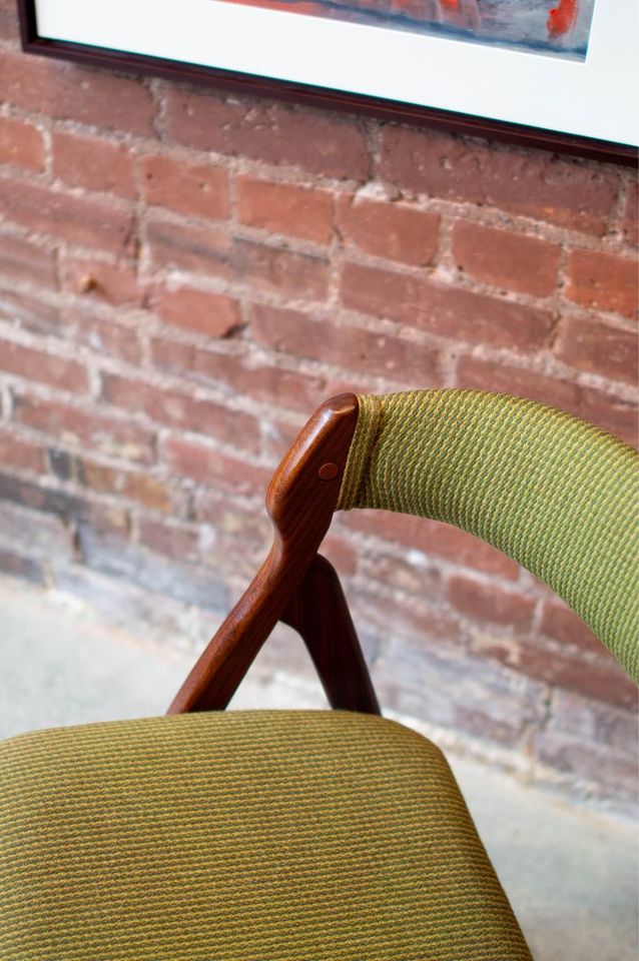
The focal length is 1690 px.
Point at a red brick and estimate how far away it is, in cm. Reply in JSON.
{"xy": [501, 178], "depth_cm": 143.7}
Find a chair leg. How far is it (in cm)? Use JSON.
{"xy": [332, 638], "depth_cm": 130.1}
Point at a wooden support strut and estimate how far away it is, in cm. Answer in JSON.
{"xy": [293, 580], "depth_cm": 124.4}
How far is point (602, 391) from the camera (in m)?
1.501
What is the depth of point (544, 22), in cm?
133.9
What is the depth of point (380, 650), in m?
1.785
